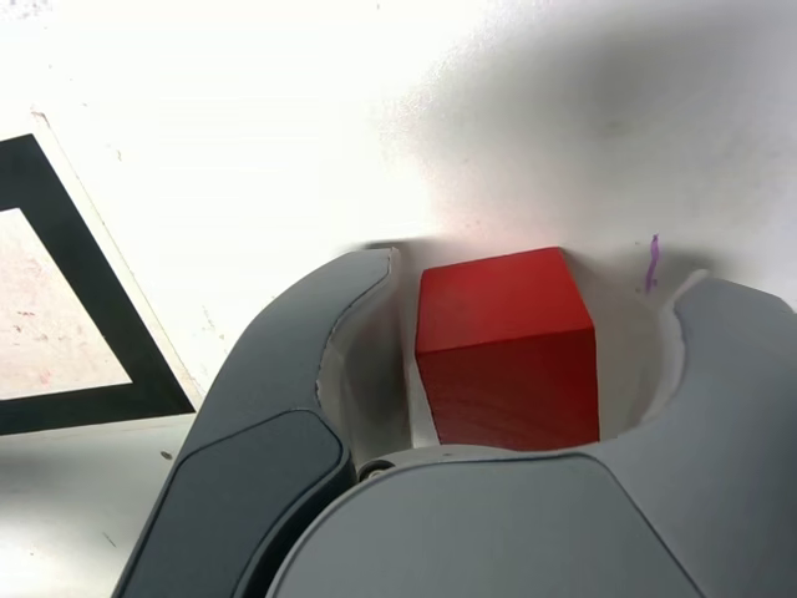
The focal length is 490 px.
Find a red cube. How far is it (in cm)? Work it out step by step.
Location: (504, 341)
Opposite edges: (420, 371), (594, 341)
Size in the image = √((594 - 420)² + (371 - 341)²) = 177 px
Actual size ≈ 4.1 cm
Distance = focal length × actual size / size in the image = 490 × 4.1 / 177 = 11.4 cm
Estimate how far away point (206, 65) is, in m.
0.12
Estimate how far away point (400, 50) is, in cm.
11.6
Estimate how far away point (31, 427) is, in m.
0.20
